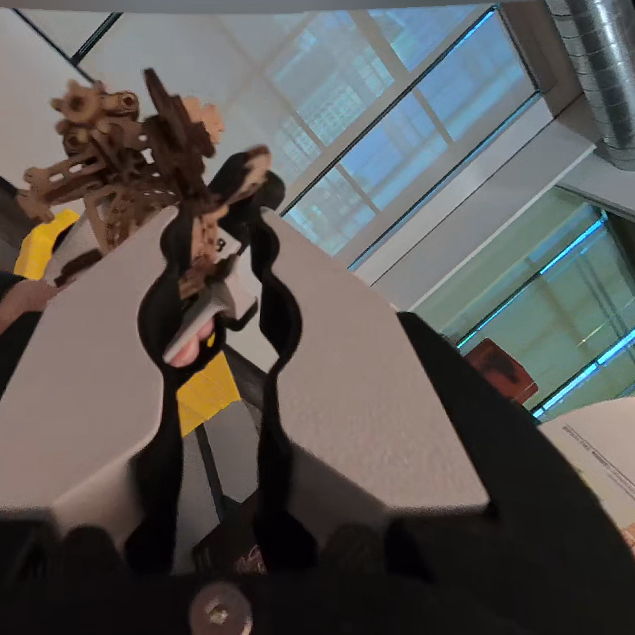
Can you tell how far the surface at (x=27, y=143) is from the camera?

8.1 ft.

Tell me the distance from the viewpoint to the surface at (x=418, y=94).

11.0 ft.

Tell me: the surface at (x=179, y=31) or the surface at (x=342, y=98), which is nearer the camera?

The surface at (x=179, y=31).

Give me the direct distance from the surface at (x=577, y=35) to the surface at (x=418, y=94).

3.0 ft.

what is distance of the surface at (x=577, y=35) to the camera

9.0 ft.

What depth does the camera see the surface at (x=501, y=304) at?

15.5 ft.

